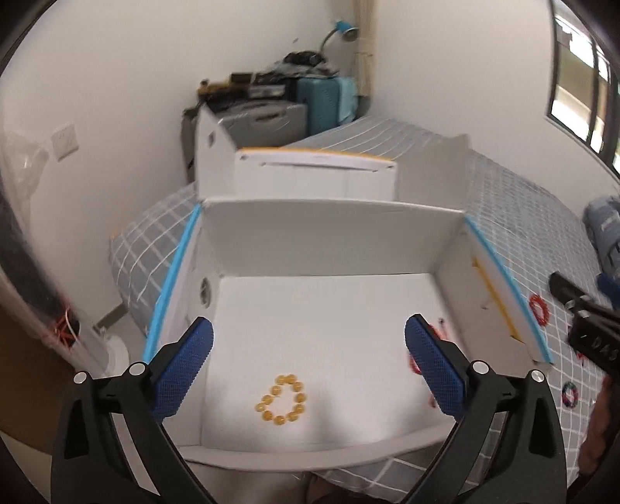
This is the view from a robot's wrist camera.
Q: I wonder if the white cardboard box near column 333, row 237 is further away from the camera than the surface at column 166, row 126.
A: No.
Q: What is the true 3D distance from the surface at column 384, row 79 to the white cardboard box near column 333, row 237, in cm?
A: About 122.9 cm.
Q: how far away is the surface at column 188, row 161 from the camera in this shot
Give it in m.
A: About 0.773 m.
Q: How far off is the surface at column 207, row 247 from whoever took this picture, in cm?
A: About 25.1 cm.
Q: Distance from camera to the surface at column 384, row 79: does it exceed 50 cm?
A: Yes.
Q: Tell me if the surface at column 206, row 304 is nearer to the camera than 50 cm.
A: Yes.
